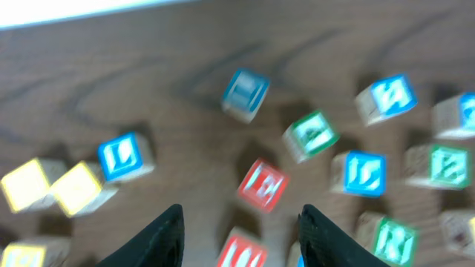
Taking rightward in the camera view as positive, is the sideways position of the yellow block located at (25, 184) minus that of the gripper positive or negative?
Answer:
negative
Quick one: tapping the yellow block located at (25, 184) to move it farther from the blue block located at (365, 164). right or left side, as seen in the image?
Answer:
right
